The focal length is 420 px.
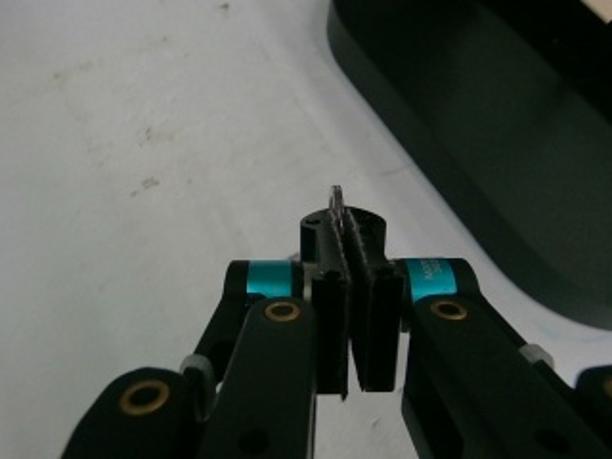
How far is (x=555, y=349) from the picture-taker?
8.20 inches

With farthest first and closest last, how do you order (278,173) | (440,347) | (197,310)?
(278,173)
(197,310)
(440,347)

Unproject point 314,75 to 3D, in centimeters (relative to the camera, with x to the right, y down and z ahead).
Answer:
(0.5, -9.9, 26.7)

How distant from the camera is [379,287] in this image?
8.0 cm

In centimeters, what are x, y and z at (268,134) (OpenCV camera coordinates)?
(-2.2, -5.6, 24.5)

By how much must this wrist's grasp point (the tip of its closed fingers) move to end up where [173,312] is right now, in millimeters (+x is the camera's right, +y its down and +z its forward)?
(-70, 34, 86)

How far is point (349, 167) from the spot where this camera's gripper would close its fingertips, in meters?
0.136

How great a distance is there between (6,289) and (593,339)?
0.955 ft

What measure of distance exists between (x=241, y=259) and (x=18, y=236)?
0.114m

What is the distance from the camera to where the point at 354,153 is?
9.64 inches

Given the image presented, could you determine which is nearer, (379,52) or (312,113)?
(312,113)

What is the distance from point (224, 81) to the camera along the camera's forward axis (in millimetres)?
258

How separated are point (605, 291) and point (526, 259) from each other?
0.058 m

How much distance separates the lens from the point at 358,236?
95 millimetres

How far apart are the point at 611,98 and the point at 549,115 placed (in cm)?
4.4

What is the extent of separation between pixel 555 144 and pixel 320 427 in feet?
0.717

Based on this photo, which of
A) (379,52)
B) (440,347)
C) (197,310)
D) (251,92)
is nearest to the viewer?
(440,347)

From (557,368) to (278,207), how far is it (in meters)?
0.161

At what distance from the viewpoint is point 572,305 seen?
7.97 inches

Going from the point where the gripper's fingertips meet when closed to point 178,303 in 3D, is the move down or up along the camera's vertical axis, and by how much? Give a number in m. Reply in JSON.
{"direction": "down", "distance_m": 0.029}

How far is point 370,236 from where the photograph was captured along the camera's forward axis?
0.311ft

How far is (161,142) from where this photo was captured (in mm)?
236

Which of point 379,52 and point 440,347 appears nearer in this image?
point 440,347

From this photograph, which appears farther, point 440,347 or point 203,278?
point 203,278

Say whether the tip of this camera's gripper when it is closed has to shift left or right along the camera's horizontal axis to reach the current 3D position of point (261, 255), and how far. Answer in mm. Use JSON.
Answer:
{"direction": "left", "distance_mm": 29}

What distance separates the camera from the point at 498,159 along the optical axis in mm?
252

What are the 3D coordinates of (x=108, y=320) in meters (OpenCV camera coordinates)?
(-0.094, 0.043, 0.194)
